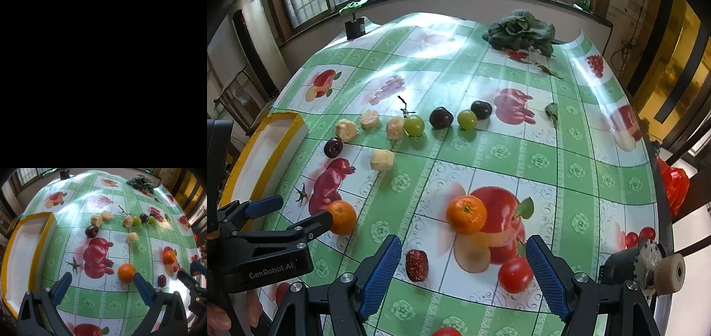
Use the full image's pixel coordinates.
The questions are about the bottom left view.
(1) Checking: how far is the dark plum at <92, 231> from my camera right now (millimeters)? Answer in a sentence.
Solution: Along the camera's viewing axis, the dark plum at <92, 231> is 159 mm out.
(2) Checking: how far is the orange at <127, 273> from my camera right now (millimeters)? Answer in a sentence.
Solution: Along the camera's viewing axis, the orange at <127, 273> is 123 mm out.
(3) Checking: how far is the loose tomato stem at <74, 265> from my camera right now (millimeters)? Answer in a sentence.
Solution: Along the camera's viewing axis, the loose tomato stem at <74, 265> is 152 mm out.
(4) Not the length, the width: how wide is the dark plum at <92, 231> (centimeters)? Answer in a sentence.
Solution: The true width of the dark plum at <92, 231> is 2.6 cm.
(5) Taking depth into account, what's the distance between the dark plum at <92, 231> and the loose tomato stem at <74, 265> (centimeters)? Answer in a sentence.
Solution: Measured point to point, the dark plum at <92, 231> and the loose tomato stem at <74, 265> are 7.7 cm apart.
